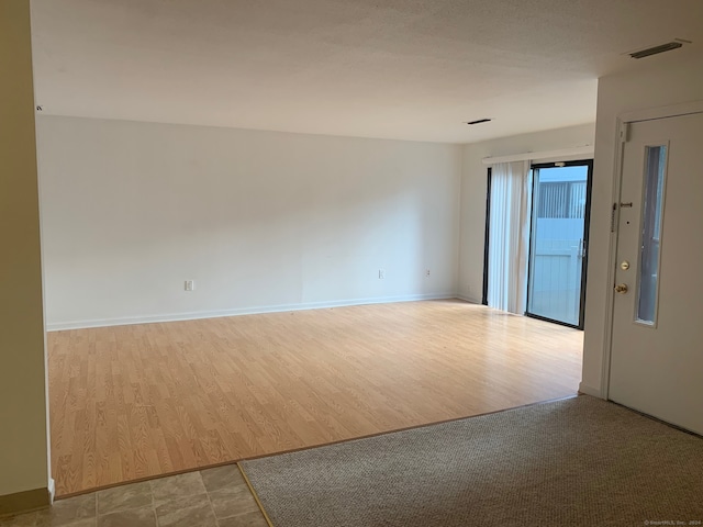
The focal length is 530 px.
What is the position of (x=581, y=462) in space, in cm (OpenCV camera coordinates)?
(127, 110, 291)

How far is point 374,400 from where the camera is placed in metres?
3.88

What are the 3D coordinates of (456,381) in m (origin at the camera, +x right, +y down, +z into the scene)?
(0.86, 0.97, 4.30)

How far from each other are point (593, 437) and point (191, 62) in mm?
3492

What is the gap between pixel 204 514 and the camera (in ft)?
7.95

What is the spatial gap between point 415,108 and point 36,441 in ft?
13.2

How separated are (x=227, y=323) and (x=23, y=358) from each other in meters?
3.95

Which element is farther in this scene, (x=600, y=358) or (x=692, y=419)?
(x=600, y=358)

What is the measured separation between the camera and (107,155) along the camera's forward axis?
589 centimetres

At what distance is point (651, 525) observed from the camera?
2.35 metres

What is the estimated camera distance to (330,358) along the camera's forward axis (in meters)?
4.96

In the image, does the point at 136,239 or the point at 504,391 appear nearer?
the point at 504,391

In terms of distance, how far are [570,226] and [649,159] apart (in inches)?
113

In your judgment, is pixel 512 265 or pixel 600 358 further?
pixel 512 265

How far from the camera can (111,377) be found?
4.33 m

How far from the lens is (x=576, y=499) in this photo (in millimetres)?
2553

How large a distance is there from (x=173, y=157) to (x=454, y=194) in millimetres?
4115

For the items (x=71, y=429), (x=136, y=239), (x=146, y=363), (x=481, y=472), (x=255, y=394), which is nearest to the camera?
(x=481, y=472)

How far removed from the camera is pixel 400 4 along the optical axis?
8.11 feet

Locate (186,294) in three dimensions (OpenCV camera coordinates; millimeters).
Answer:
(-2029, 384, 6445)

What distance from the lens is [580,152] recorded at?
587cm

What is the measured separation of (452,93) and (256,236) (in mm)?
3340

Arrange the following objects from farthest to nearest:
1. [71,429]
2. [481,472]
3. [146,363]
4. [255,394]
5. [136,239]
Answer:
1. [136,239]
2. [146,363]
3. [255,394]
4. [71,429]
5. [481,472]
